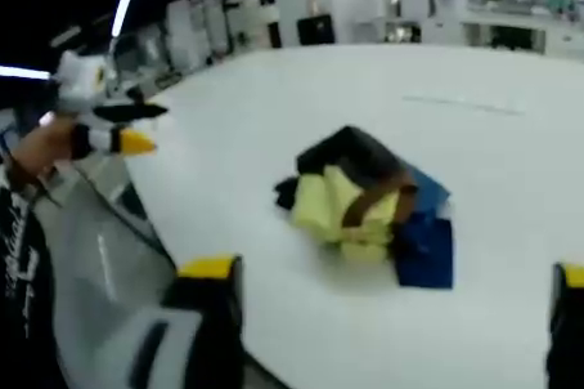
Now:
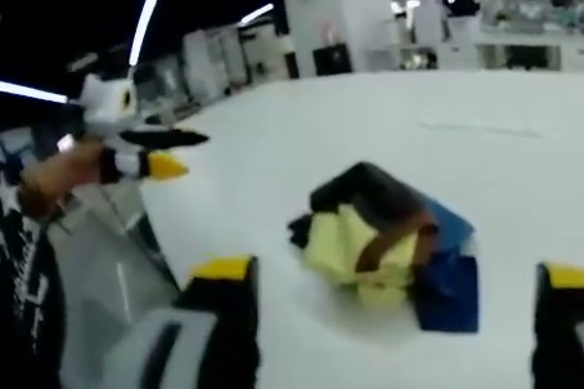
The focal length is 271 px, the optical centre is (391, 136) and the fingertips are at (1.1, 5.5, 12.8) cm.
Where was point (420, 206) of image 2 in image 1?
[403, 168]
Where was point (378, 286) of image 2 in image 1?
[361, 243]
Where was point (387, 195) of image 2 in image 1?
[373, 157]
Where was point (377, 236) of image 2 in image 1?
[362, 194]
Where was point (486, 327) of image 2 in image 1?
[461, 285]
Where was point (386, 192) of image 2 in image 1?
[372, 155]
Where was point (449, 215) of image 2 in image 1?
[427, 179]
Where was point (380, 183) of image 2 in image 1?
[366, 146]
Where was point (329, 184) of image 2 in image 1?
[316, 147]
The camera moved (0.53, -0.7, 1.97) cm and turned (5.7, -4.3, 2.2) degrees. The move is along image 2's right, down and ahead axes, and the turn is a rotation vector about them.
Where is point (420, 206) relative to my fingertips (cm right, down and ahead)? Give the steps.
Same point in image 1: (403, 168)
Lens distortion: too large to triangulate
Estimated depth ≈ 23.4 cm
Right of the camera ≈ 2.6 cm
Down from the camera ≈ 6.2 cm
From the fingertips = (right, down, depth) − fingertips = (2.6, 6.2, 23.4) − (1.1, 5.5, 12.8) = (1.5, 0.7, 10.6) cm
Between the fingers? no
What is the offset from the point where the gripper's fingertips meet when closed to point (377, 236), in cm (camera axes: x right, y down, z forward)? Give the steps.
Same point in image 1: (362, 194)
Lens distortion: too large to triangulate
Estimated depth ≈ 21.8 cm
Right of the camera ≈ -1.2 cm
Down from the camera ≈ 8.5 cm
From the fingertips = (right, down, depth) − fingertips = (-1.2, 8.5, 21.8) − (1.1, 5.5, 12.8) = (-2.3, 3.0, 9.0) cm
Between the fingers? no
